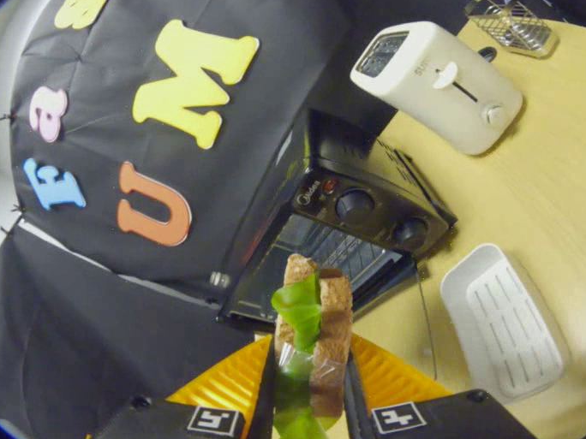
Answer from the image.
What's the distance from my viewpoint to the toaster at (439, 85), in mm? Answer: 217 millimetres or so.
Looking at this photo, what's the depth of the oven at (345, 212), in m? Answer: The oven at (345, 212) sits about 0.242 metres away.
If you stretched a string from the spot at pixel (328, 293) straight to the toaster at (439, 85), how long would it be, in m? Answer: Around 0.251 metres, point to point.
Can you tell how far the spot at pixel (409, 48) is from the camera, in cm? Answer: It's 20.5 centimetres away.
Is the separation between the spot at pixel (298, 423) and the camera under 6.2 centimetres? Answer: No
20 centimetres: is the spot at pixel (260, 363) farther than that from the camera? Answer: No
